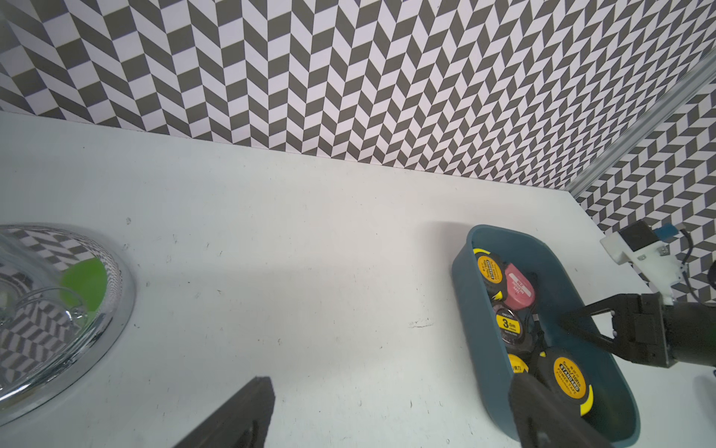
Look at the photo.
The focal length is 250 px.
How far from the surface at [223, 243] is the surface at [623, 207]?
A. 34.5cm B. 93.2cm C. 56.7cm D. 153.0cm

B

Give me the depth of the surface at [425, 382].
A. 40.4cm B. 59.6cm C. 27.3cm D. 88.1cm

C

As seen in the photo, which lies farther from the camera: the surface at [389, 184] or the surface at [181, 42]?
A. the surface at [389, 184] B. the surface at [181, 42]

A

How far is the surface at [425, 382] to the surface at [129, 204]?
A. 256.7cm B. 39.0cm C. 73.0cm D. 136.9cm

B

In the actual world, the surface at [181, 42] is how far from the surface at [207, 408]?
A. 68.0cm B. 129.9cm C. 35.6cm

C

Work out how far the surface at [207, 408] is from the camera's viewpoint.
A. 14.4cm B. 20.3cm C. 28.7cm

B

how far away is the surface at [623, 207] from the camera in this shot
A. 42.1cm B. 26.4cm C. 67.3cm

C

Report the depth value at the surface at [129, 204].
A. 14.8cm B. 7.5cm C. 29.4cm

C

